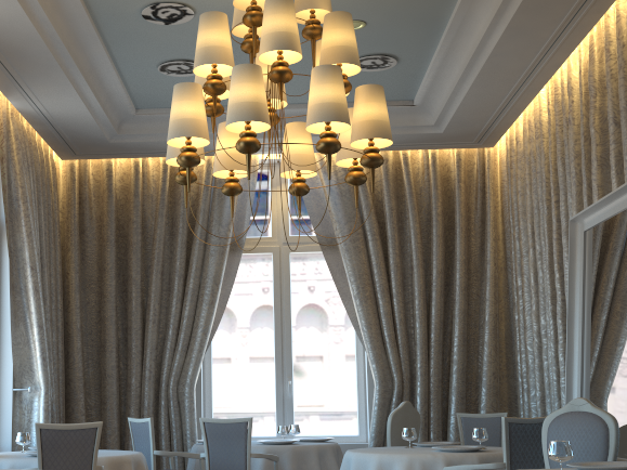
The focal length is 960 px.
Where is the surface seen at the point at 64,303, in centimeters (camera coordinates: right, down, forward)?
(-282, 78, 1065)

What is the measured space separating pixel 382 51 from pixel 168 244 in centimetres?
365

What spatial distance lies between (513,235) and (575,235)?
2779 mm

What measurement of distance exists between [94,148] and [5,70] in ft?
8.43

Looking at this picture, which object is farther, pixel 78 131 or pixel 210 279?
pixel 210 279

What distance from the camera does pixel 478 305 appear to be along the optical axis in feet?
36.3

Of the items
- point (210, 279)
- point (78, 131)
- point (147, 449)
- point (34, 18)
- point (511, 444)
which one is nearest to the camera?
point (511, 444)

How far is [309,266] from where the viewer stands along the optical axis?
701 inches

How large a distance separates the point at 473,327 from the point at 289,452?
306 cm

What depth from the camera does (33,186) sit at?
945 centimetres

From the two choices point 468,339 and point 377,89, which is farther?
point 468,339

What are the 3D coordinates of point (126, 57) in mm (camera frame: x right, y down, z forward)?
(-1685, -1595, 8575)

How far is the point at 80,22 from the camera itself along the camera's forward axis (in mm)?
7614

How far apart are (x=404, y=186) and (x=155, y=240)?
9.51ft

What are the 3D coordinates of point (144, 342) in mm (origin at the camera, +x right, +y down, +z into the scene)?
(-1887, 1205, 10594)

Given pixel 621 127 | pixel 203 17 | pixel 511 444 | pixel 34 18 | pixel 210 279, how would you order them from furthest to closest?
pixel 210 279 → pixel 621 127 → pixel 34 18 → pixel 511 444 → pixel 203 17

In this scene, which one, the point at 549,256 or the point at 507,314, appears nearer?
the point at 549,256

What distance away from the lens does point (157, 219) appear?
10862 millimetres

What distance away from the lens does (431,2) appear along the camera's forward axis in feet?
25.4

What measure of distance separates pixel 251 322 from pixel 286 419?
6669 mm

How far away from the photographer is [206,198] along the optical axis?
35.9 ft

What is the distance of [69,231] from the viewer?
35.4 feet

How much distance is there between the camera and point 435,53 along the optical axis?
28.8 feet
